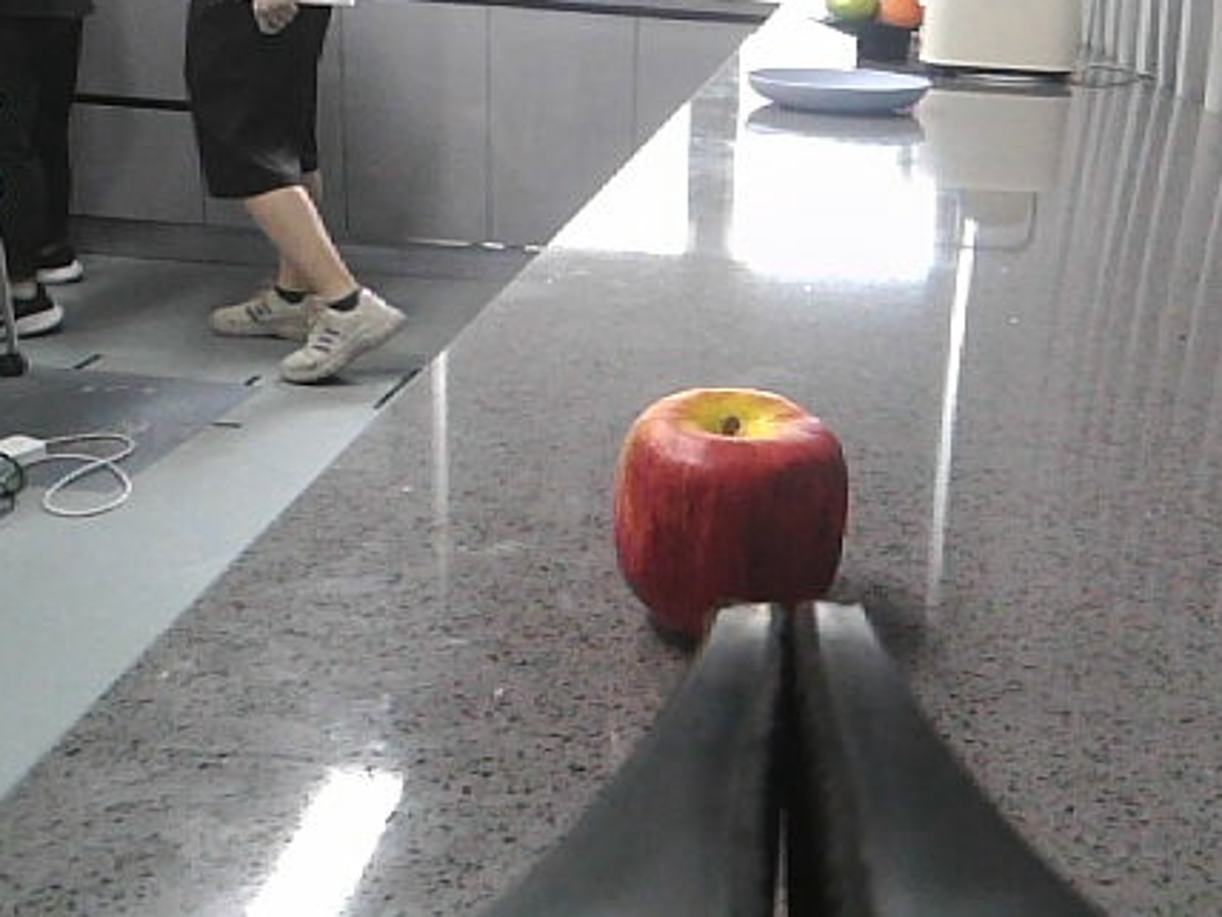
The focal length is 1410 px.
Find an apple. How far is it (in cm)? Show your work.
Pixel: (729, 489)
Edges: (615, 515), (843, 515)
Size in the image = 843 − 615 = 228 px
Real size ≈ 6.6 cm
Distance from the camera = focal length × real size / size in the image = 1410 × 6.6 / 228 = 40.8 cm
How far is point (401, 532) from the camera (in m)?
0.46
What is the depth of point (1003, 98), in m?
1.84
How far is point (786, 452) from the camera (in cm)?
39.7
